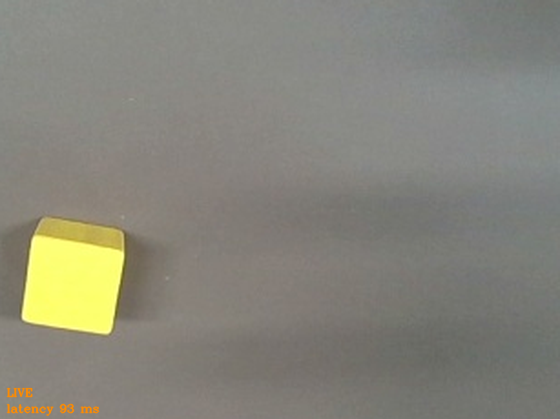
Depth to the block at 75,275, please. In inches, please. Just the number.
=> 14.2
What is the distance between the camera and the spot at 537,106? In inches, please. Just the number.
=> 17.7
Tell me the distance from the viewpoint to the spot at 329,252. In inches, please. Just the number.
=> 17.3
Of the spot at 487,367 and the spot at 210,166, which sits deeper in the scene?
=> spot at 487,367
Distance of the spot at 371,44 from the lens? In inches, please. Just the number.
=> 16.6
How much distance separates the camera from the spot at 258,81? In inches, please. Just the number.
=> 16.2
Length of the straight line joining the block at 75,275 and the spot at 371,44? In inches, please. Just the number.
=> 8.2
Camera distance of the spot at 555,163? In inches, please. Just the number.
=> 18.1
